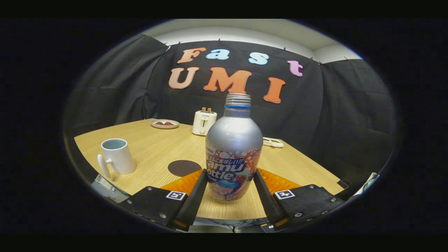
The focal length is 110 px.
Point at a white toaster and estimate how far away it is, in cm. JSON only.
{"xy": [204, 122], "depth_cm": 62.7}
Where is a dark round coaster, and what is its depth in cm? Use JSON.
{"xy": [184, 168], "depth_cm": 27.7}
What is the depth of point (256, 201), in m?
0.186
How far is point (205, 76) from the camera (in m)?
0.839
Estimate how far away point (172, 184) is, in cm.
9.3
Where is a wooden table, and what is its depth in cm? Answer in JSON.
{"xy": [154, 147], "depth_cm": 35.8}
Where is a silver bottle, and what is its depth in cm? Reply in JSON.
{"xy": [233, 147], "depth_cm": 10.6}
